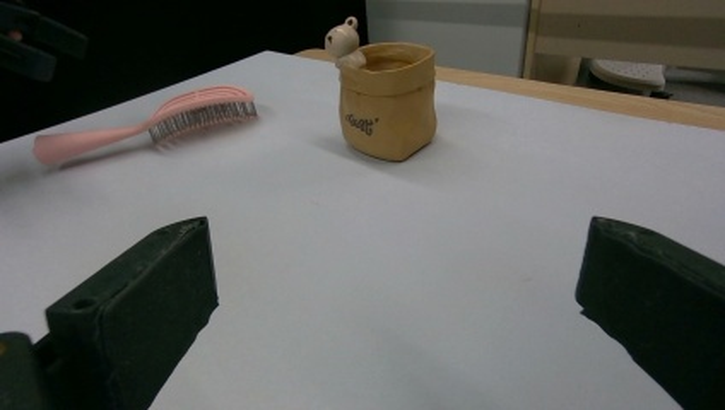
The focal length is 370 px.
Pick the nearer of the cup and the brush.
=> The closer one is the cup.
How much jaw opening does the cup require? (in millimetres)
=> Approximately 77 mm.
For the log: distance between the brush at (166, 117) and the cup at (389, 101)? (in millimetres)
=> It comes to 260 mm.
